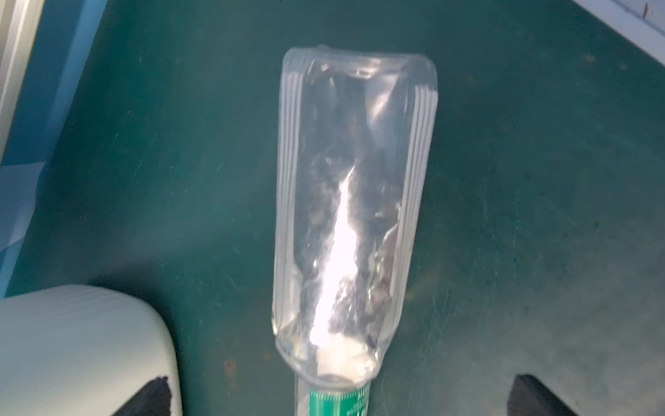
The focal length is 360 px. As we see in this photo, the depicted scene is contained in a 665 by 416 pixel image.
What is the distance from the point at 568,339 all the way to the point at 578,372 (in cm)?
1.4

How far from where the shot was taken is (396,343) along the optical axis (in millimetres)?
208

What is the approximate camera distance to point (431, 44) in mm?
178

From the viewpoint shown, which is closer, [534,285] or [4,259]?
[534,285]

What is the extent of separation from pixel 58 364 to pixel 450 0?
12.06 inches

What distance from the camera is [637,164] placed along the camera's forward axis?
144mm

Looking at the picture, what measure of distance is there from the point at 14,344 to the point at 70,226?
6.94 inches

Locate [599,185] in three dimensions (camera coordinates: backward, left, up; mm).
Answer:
(-151, -112, 9)

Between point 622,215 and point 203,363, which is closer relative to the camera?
point 622,215

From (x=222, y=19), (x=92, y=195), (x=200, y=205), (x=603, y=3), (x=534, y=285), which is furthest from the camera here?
(x=92, y=195)

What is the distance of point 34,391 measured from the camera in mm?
222

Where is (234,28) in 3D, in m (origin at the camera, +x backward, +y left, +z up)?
(-0.240, 0.066, 0.113)

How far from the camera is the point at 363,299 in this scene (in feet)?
0.48

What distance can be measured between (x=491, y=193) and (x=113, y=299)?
30.4 cm

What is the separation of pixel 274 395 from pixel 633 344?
0.689 feet

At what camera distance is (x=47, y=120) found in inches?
14.12

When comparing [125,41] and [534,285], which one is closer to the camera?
[534,285]

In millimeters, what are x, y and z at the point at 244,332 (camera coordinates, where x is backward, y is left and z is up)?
(-270, 64, -85)

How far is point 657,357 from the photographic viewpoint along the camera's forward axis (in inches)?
5.85

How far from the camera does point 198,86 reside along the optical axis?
10.39 inches

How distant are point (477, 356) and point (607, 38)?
5.71 inches

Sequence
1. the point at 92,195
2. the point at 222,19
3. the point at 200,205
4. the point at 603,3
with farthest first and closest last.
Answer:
the point at 92,195
the point at 200,205
the point at 222,19
the point at 603,3

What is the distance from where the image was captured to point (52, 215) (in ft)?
1.31
